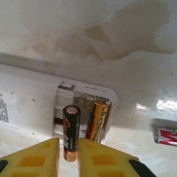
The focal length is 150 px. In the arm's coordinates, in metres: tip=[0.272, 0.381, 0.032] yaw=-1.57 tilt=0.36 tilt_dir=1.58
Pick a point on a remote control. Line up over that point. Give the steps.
Remote control: pixel (16, 99)
Going straight down, the gripper lands at: (68, 144)
Gap right in the picture ≈ -0.038 m
Gap up in the picture ≈ 0.025 m
Picture right, in the arm's axes = (cos(yaw), sin(yaw)) = (cos(-1.57), sin(-1.57)) = (0.001, -1.000)
Picture up, in the arm's axes = (-sin(yaw), cos(yaw)) = (1.000, 0.001)
Move = gap right · picture right + gap up · picture up = -0.038 · (0.001, -1.000) + 0.025 · (1.000, 0.001) = (0.025, 0.038) m
Target = tip + move = (0.272, 0.381) + (0.025, 0.038) = (0.297, 0.419) m
Length of the move = √(0.025² + 0.038²) = 0.045 m
Lined up before moving (within 0.02 m)? 0.045 ≥ 0.02, so no
